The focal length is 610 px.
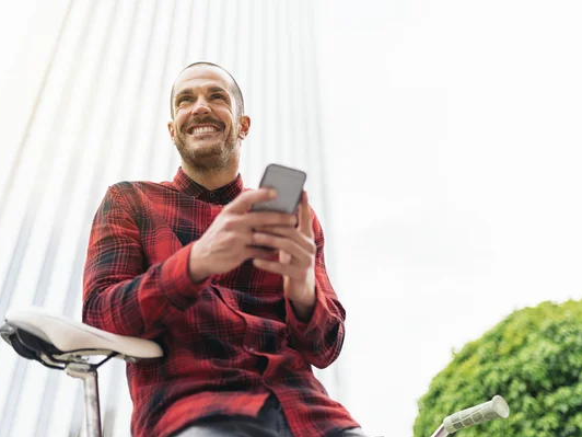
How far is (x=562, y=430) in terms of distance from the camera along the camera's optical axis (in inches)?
90.8

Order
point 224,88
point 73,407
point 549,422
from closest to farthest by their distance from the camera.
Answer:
1. point 224,88
2. point 73,407
3. point 549,422

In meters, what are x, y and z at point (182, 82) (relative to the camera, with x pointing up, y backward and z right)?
(0.31, -1.40, -0.25)

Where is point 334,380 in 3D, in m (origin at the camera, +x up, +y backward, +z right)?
(-0.68, -2.57, 0.18)

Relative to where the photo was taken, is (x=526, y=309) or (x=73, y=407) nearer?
(x=73, y=407)

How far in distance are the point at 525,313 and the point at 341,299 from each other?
815mm

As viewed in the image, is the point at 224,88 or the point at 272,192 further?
the point at 224,88

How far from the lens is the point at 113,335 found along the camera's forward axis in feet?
2.91

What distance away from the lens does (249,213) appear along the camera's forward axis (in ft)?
2.64

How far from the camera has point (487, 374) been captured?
2577mm

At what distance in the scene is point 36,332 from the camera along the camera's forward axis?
2.80ft

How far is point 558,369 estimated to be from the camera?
2.43m

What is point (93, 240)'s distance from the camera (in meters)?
1.11

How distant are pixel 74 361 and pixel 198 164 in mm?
549

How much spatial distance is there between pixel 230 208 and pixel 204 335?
0.97 ft

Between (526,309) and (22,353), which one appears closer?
(22,353)

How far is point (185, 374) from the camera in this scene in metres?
0.98

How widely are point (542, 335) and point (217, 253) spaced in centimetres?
211

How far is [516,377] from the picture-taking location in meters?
2.49

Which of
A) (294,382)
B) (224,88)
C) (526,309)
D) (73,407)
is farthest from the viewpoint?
(526,309)

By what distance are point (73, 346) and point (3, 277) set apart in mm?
1322

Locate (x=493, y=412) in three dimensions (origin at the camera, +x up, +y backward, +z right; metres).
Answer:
(-0.35, -1.10, 0.37)

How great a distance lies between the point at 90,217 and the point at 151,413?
144 centimetres
